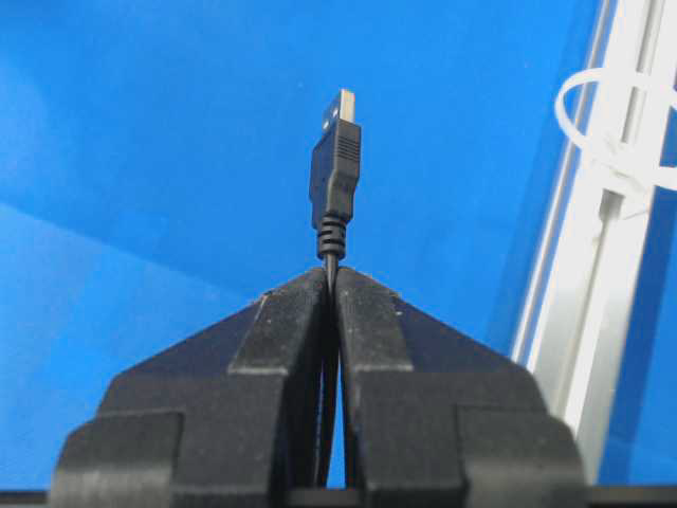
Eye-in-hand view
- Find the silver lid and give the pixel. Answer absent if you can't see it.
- absent
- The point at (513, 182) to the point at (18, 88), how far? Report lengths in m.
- About 0.20 meters
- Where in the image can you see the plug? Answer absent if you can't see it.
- (336, 169)
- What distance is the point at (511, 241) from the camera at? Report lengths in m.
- About 0.27 meters
